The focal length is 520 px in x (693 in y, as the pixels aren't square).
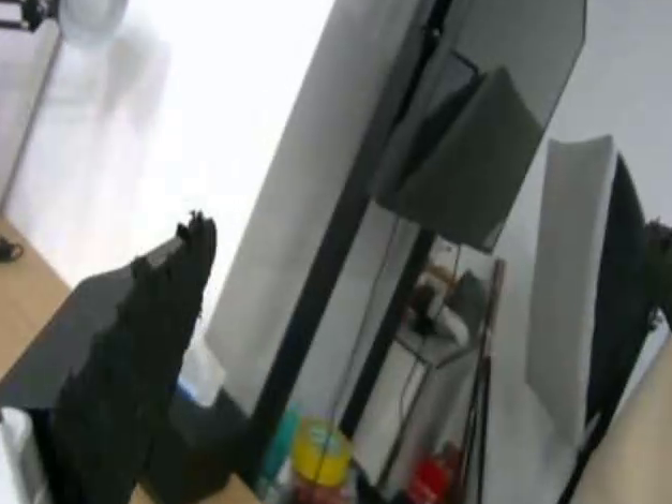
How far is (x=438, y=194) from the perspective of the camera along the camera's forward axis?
0.922m

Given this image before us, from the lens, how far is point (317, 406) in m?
1.319

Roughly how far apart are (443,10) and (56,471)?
0.902 metres

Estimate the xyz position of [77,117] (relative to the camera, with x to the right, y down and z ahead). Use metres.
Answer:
(-0.494, -0.196, 1.049)

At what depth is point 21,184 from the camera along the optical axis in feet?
3.644

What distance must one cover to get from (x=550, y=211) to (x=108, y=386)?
5.934ft

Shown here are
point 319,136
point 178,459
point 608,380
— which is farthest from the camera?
point 608,380

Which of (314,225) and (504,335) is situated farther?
(504,335)

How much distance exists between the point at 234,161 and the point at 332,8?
0.247 meters

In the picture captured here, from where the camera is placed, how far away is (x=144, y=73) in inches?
38.50

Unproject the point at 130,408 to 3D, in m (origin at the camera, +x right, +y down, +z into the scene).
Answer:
(-0.036, 0.020, 0.096)

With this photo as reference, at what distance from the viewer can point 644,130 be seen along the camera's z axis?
2283 millimetres

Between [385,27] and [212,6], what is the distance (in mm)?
301

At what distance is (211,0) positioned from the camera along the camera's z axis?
91.3cm

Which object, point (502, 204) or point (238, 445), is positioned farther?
point (502, 204)

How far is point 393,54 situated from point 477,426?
6.450 ft

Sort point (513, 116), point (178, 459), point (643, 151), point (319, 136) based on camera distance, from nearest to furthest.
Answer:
point (178, 459) < point (319, 136) < point (513, 116) < point (643, 151)

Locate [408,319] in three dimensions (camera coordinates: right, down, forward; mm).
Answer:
(273, 184, 1923)

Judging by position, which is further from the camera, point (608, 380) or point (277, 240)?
point (608, 380)

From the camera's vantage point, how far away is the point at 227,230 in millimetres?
878

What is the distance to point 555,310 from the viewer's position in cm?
165.3

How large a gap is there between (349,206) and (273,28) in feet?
0.831

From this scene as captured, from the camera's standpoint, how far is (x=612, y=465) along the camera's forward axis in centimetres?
87.8
